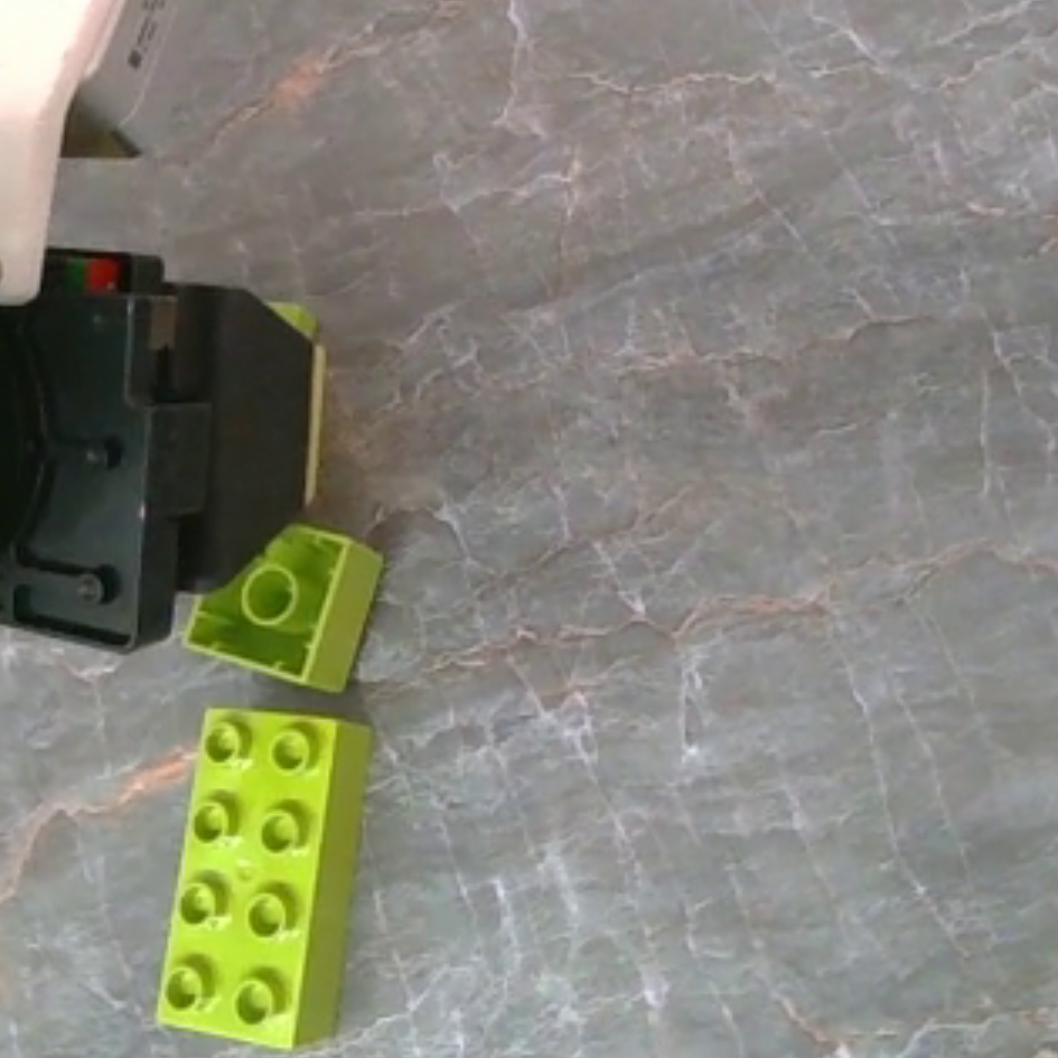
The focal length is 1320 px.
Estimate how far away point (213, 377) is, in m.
0.24
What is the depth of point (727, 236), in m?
0.29
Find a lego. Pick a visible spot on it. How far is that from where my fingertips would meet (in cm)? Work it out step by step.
Where the fingertips would meet: at (445, 896), depth ≈ 9.3 cm
Lego: at (280, 780), depth ≈ 27.1 cm
Ahead = object depth − fingertip depth = 27.1 − 9.3 = 17.8 cm
Right of the fingertips ≈ -3.3 cm
Down from the fingertips ≈ 4.3 cm
Distance = √(ahead² + right² + down²) = √(17.8² + (-3.3)² + 4.3²) = 18.6 cm
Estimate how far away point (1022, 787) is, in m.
0.24
